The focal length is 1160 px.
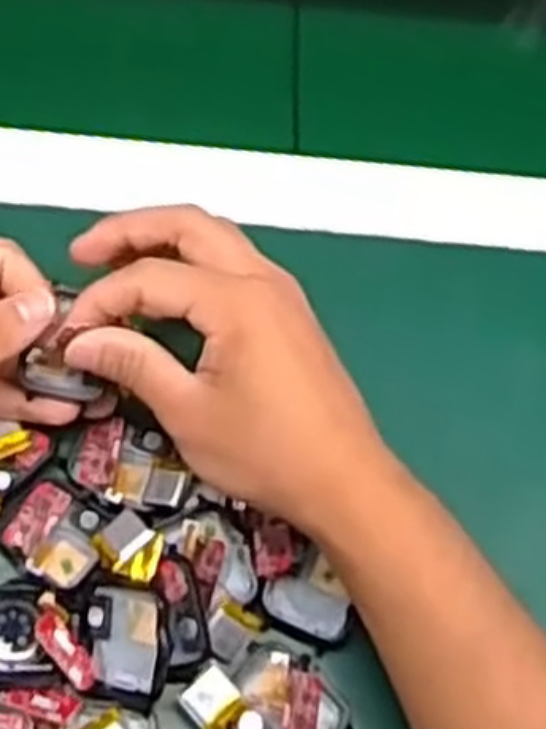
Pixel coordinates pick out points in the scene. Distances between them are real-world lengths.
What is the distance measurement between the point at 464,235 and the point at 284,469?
7.38 inches

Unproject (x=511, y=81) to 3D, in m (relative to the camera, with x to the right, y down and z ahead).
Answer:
(0.125, -0.149, 0.611)

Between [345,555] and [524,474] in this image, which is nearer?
[345,555]

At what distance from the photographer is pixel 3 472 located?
463 millimetres

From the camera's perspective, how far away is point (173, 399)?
42.2 cm

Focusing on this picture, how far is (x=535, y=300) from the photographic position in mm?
547

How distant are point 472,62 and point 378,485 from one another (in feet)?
0.945

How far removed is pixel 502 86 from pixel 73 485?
31.5cm

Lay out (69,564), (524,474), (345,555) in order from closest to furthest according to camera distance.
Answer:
(345,555)
(69,564)
(524,474)

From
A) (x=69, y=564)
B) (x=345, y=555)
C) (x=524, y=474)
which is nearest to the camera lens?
(x=345, y=555)

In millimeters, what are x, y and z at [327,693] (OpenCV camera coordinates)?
(20, 123, 453)

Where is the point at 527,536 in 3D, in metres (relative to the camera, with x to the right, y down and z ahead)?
(0.107, 0.072, 0.515)

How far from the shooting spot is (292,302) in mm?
423

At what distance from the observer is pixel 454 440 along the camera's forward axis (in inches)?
20.92

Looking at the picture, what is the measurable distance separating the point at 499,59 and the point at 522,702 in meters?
0.344

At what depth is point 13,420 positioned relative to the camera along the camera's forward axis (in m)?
0.462

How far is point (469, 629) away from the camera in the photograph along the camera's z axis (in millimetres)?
403

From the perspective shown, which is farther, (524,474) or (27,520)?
(524,474)

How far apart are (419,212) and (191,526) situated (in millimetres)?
198

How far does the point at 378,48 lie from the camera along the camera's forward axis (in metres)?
0.606

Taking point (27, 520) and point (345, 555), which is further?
point (27, 520)

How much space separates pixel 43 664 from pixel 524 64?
38.5 cm

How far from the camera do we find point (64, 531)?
0.464m
